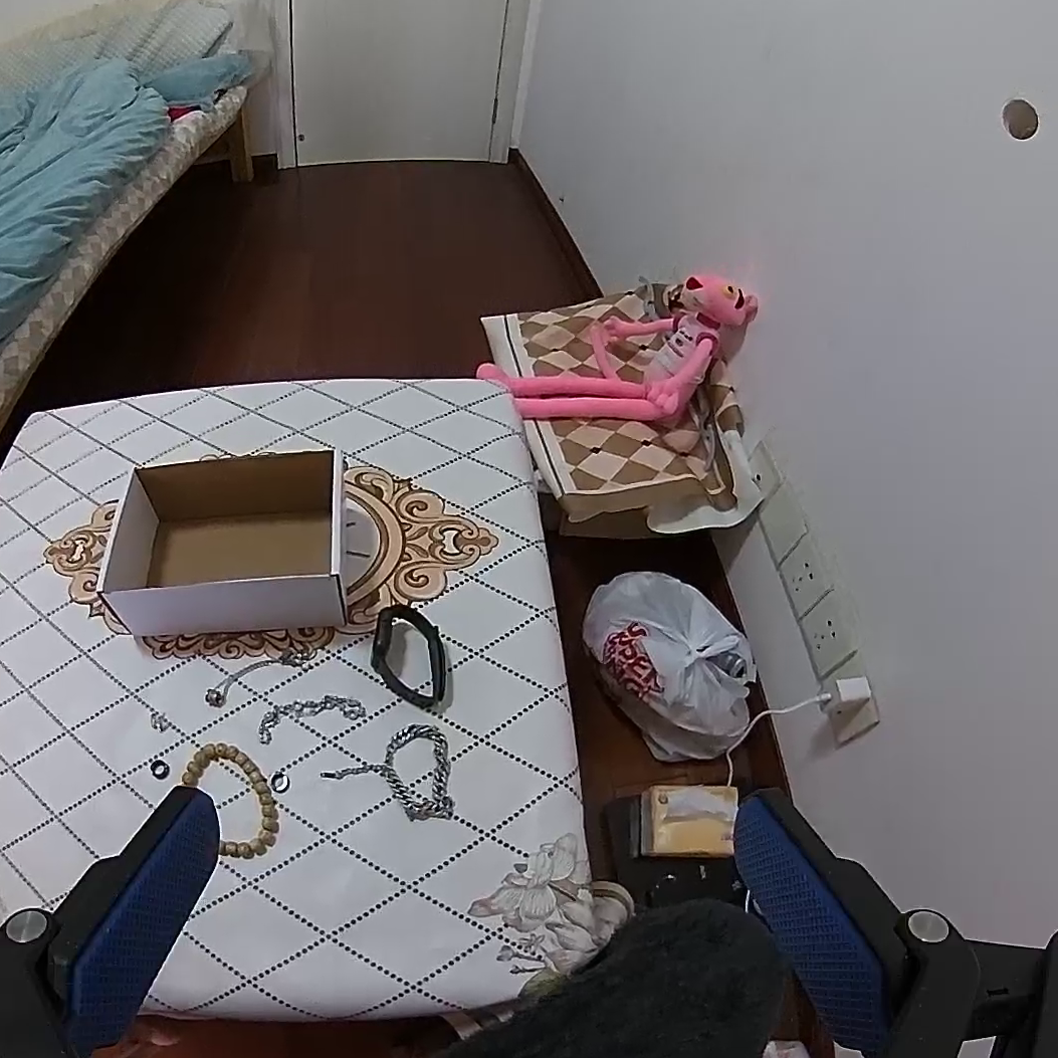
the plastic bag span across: 195 millimetres
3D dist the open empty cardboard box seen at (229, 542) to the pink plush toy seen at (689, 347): 721 millimetres
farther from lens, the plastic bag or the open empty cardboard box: the plastic bag
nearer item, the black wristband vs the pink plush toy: the black wristband
